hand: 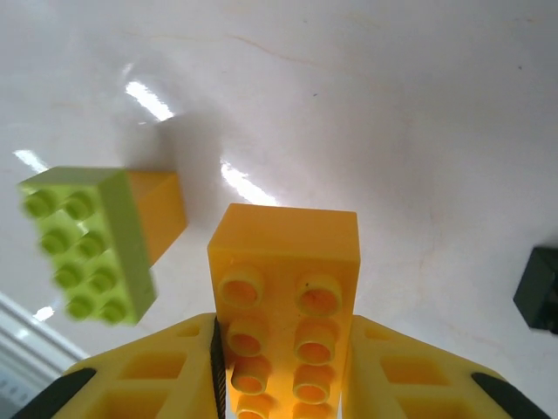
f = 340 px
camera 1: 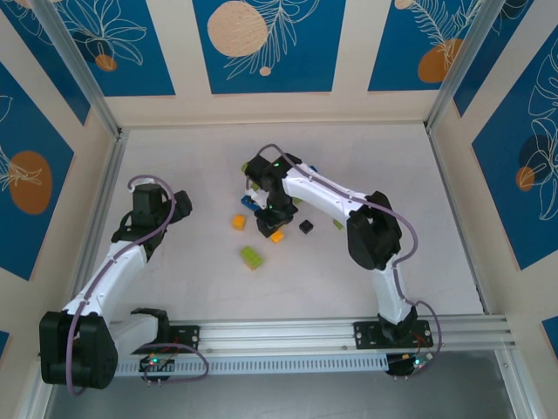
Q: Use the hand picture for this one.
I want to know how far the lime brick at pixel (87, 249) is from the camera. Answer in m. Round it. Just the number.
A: 0.12
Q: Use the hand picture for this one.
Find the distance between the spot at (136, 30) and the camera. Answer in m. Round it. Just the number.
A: 0.15
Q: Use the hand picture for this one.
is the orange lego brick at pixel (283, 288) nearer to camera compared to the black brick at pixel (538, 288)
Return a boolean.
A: True
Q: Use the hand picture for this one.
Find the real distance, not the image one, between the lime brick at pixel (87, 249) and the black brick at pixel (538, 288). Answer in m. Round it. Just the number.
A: 0.18
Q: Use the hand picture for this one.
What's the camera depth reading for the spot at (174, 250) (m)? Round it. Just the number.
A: 0.20
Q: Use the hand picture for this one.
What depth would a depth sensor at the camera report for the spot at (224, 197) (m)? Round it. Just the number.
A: 0.17
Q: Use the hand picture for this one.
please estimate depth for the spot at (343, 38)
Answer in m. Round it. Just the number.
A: 0.13
